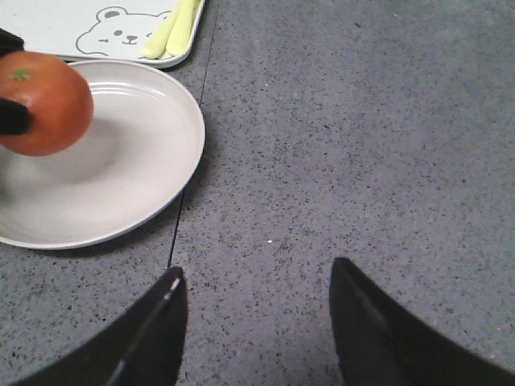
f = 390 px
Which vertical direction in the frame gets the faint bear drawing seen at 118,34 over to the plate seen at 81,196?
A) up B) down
B) down
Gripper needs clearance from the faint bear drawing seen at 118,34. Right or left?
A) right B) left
A) right
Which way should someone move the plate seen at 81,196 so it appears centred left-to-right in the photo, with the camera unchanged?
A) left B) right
B) right
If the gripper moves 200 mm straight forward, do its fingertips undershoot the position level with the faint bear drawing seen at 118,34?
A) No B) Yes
B) Yes
